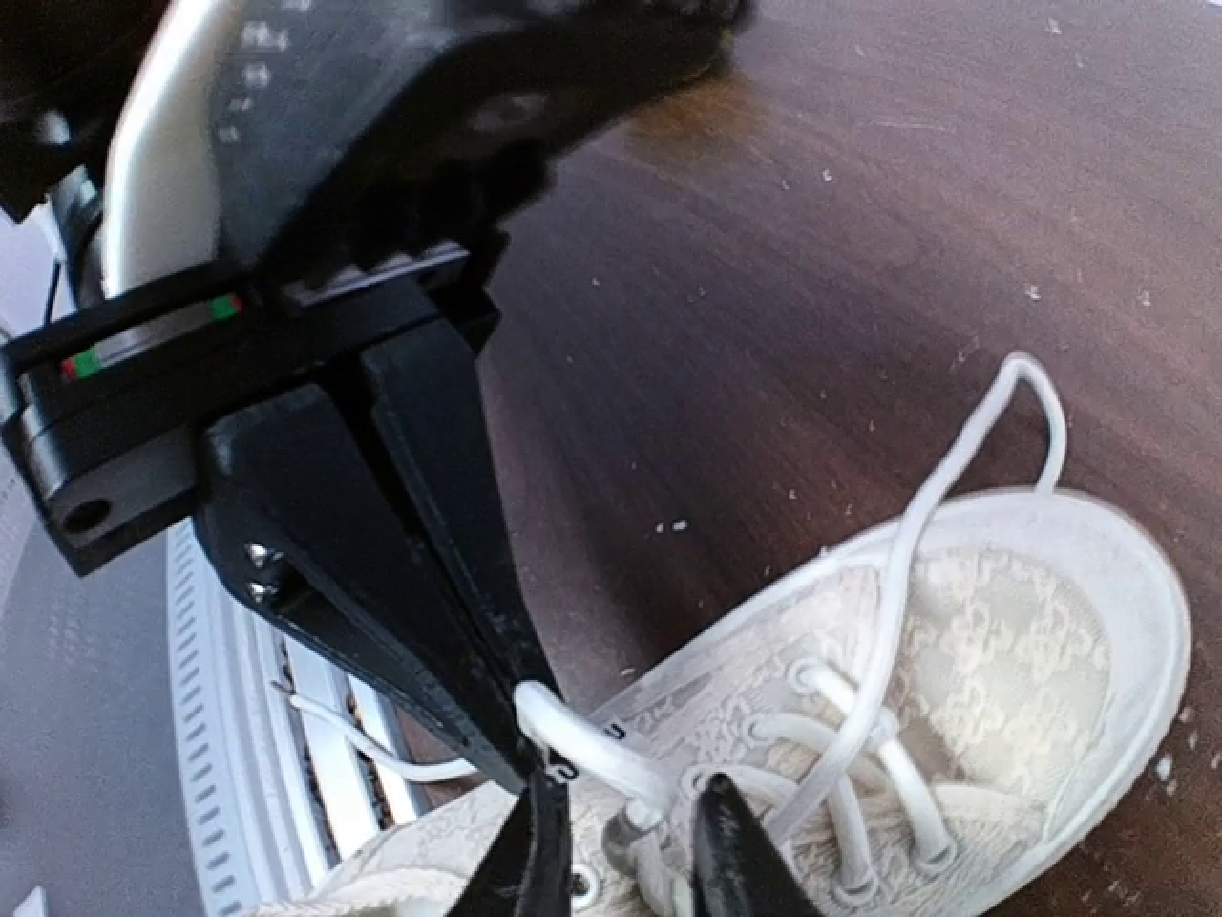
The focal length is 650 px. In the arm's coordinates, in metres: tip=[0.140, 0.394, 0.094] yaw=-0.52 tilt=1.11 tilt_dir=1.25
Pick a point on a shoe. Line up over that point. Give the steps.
Shoe: at (936, 702)
Spot straight below the gripper: (632, 801)
Error right in the picture ≈ 0.052 m
Error up in the picture ≈ 0.020 m
Picture right, in the arm's axes = (cos(yaw), sin(yaw)) = (cos(-0.52), sin(-0.52)) = (0.868, -0.497)
Picture up, in the arm's axes = (-sin(yaw), cos(yaw)) = (0.497, 0.868)
Move = error right × picture right + error up × picture up = 0.052 × (0.868, -0.497) + 0.020 × (0.497, 0.868) = (0.055, -0.008) m
New position = tip + move = (0.140, 0.394) + (0.055, -0.008) = (0.195, 0.386) m
Distance to move = √(0.055² + (-0.008)²) = 0.056 m
Already lined up (within 0.02 m)? 0.056 ≥ 0.02, so no
